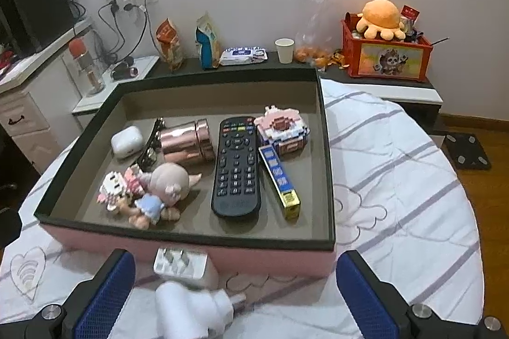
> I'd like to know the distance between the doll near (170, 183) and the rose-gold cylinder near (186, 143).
~50 mm
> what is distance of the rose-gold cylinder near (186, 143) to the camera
~289 mm
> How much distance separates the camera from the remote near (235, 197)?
~258 mm
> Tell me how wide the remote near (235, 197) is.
~42 mm
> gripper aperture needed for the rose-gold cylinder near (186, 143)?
~52 mm
